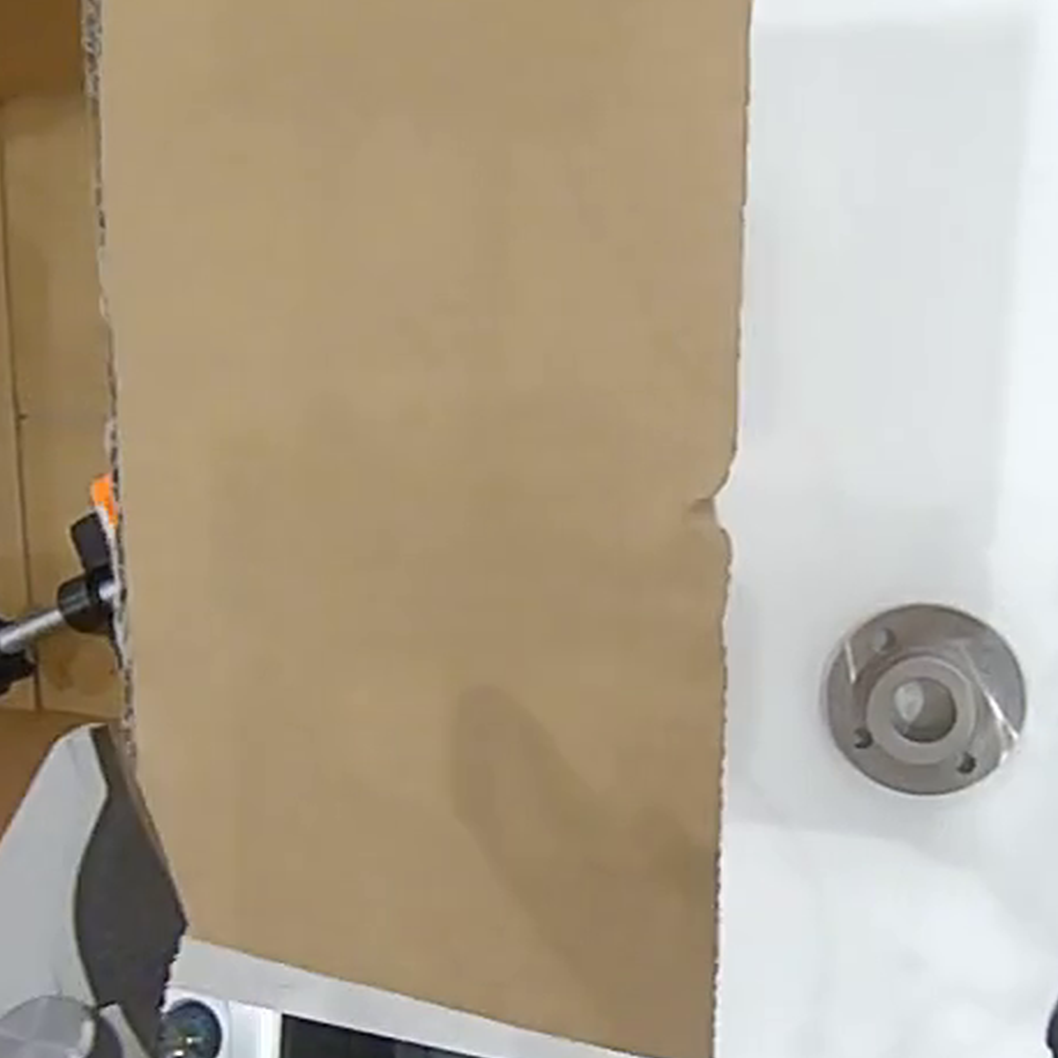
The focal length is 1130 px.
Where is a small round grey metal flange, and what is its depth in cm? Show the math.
Position in the image: (925, 684)
Opposite edges: (823, 698), (1024, 698)
Apparent size = 1024 - 823 = 201 px
Physical size ≈ 5.6 cm
Depth = focal length × physical size / apparent size = 1130 × 5.6 / 201 = 31.5 cm
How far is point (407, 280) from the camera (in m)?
0.185
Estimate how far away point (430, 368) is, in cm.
18.7
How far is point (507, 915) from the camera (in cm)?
19.8
